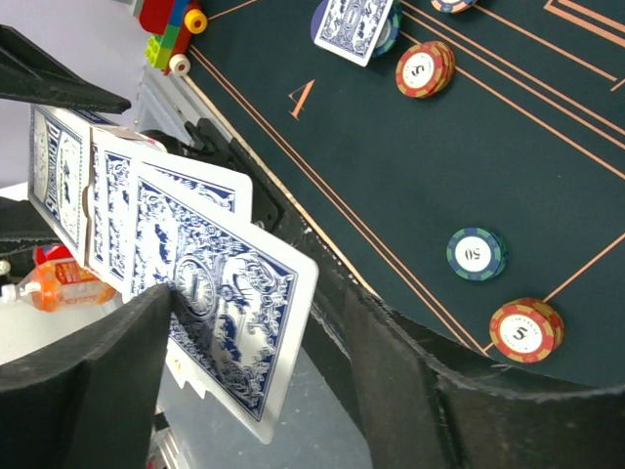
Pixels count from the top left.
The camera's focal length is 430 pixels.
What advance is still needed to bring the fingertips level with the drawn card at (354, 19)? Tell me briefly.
Around 305 mm to go.
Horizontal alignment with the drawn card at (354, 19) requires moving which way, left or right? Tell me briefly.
Looks like right.
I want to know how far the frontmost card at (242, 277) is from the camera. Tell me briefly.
Around 121 mm.
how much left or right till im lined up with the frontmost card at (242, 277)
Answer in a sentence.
My estimate is 3 mm left.
